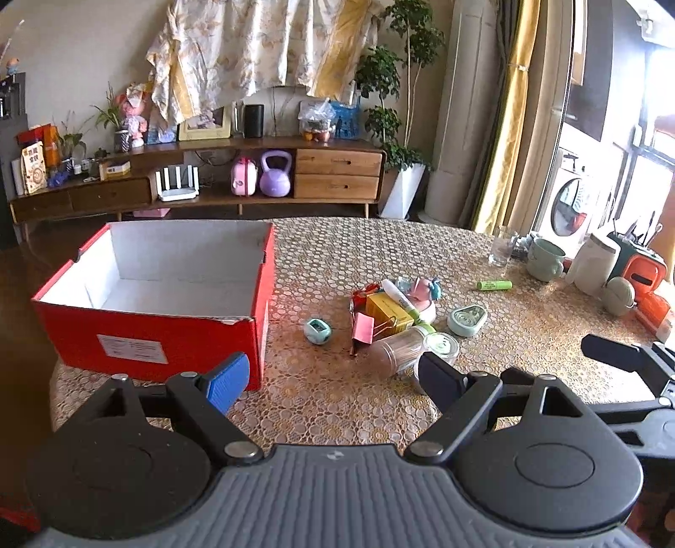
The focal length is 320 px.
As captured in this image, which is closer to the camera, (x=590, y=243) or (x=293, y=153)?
(x=590, y=243)

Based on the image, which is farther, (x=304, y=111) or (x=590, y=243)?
(x=304, y=111)

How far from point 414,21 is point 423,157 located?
0.934m

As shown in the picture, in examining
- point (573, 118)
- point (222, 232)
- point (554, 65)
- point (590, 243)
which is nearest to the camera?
point (222, 232)

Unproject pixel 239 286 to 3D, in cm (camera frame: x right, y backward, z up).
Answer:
(-15.0, -48.4, -0.9)

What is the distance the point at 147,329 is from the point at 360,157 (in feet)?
5.486

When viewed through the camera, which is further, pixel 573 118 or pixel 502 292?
pixel 573 118

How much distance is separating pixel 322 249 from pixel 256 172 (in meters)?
1.281

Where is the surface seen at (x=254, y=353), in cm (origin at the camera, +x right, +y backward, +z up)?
(-7.6, -28.9, -6.9)

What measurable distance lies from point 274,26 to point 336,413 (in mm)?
1943

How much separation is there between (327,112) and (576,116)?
5.172ft

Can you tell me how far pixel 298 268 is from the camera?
55.4cm

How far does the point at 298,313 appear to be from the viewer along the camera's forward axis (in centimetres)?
45.2

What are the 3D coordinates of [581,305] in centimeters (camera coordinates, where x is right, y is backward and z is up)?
(54.7, -54.4, -5.4)

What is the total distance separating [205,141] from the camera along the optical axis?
5.409ft

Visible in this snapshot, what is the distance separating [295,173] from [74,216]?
57.18 inches

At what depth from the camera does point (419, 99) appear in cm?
173.5

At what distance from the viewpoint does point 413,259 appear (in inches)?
24.60

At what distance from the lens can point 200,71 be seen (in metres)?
1.435

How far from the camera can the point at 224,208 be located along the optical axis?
1.955 m

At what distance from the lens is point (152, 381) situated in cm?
31.1

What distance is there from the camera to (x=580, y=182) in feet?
5.708

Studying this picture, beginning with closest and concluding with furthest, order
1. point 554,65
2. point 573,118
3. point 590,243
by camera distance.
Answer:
1. point 590,243
2. point 554,65
3. point 573,118
